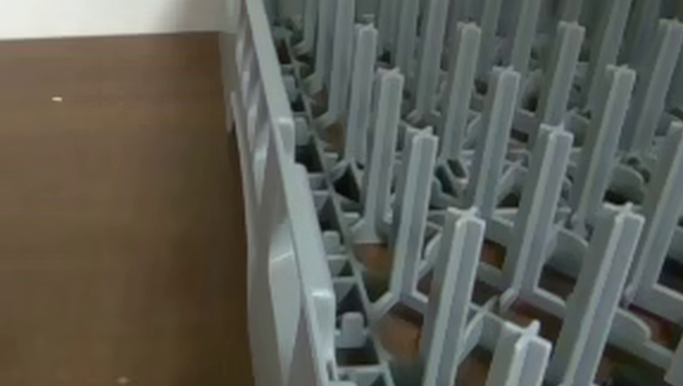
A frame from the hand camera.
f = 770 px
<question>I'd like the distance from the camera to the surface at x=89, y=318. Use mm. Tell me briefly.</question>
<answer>The depth at the surface at x=89, y=318 is 340 mm.</answer>
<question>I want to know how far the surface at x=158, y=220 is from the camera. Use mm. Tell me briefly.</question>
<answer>The depth of the surface at x=158, y=220 is 403 mm.</answer>
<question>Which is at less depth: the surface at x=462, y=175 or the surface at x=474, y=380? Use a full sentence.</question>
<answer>The surface at x=462, y=175 and the surface at x=474, y=380 differ in depth, and the closer of them is the surface at x=474, y=380.</answer>
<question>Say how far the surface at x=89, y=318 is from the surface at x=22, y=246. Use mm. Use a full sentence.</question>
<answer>A straight line from the surface at x=89, y=318 to the surface at x=22, y=246 would be 65 mm long.</answer>
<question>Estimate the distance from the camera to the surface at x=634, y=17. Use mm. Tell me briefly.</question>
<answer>The depth of the surface at x=634, y=17 is 588 mm.</answer>
